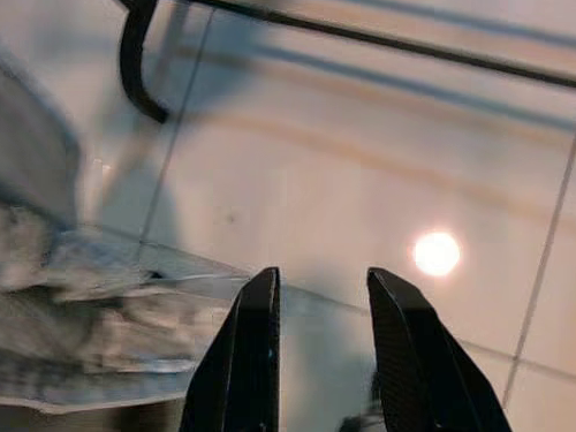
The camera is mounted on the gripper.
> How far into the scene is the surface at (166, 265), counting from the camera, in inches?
Relative to the camera, the surface at (166, 265) sits at a depth of 28.2 in.
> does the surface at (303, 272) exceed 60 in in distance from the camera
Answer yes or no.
no
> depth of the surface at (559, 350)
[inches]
The camera is separated from the surface at (559, 350) by 23.5 in.
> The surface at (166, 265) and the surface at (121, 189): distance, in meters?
The 3D distance between the surface at (166, 265) and the surface at (121, 189) comes to 0.146 m.
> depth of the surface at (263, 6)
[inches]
The surface at (263, 6) sits 28.1 in from the camera.
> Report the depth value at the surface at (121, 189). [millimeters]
From the lens, the surface at (121, 189) is about 748 mm away.
